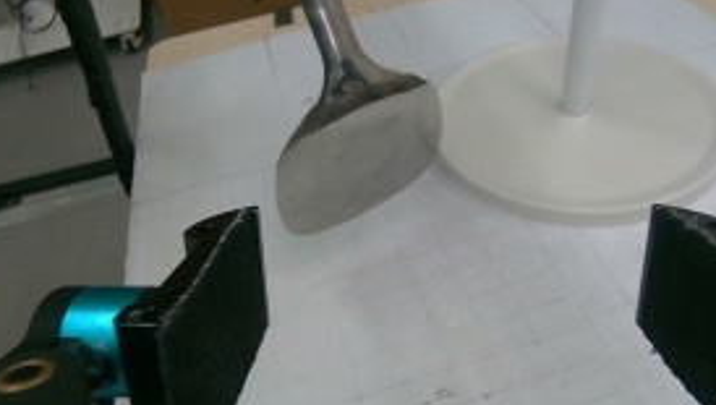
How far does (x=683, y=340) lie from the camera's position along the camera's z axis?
0.282 feet

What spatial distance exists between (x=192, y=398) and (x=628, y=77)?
0.426m

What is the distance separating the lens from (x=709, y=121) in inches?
14.38

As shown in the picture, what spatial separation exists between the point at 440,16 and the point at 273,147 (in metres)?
0.231

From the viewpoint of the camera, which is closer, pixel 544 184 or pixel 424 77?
pixel 544 184

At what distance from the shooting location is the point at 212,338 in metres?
0.079

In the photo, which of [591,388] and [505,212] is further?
[505,212]

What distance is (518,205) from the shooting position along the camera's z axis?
341 millimetres

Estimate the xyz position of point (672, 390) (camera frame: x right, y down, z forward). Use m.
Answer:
(0.147, 0.087, 0.251)

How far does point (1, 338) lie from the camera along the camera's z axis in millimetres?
1215

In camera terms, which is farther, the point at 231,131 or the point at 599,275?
the point at 231,131

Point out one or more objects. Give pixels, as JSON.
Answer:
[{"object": "blade", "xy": [356, 158]}]

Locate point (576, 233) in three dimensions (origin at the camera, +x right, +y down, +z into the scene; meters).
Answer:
(0.130, 0.019, 0.329)

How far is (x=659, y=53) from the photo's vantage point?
431 millimetres

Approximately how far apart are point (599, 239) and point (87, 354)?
306 millimetres

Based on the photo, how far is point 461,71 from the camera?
0.459 m

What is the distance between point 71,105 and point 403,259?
180.5 centimetres

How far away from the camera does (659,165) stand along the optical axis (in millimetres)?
342
